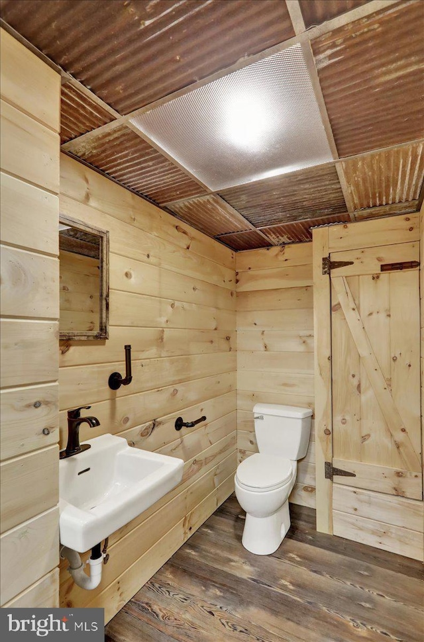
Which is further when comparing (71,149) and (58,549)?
(71,149)

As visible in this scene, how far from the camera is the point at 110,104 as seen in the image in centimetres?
122

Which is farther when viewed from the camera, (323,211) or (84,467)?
(323,211)

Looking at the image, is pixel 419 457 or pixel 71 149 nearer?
pixel 71 149

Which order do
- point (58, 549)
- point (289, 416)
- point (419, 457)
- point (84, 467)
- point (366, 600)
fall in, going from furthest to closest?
point (289, 416), point (419, 457), point (366, 600), point (84, 467), point (58, 549)

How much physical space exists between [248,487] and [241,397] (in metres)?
1.01

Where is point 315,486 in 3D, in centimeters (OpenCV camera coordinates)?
(85, 137, 272)

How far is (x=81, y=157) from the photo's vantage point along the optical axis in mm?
1557

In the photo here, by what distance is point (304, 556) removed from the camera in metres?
2.12

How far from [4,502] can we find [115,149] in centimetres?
142

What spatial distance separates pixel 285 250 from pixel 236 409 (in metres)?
1.52

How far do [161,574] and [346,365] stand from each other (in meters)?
1.79

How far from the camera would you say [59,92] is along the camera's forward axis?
109 centimetres

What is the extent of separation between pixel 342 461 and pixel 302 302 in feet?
4.18

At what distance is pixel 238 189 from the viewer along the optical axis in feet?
6.29

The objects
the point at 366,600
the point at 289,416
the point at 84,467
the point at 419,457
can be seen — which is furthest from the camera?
the point at 289,416

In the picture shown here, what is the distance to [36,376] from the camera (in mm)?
1009

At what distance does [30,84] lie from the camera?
3.28 ft

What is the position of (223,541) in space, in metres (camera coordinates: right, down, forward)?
(0.08, 1.52, 2.27)

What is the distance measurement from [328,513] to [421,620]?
29.9 inches

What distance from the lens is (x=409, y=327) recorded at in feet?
7.22

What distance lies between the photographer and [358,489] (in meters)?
2.31

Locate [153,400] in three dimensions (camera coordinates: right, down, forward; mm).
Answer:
(-354, 482, 1983)
